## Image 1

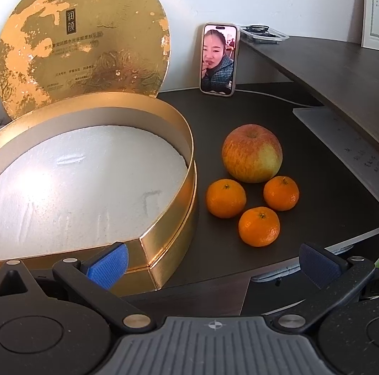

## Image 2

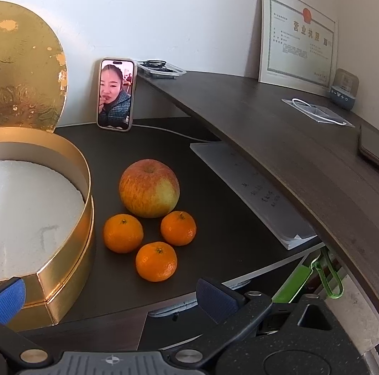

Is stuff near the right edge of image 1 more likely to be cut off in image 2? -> no
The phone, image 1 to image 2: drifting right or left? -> left
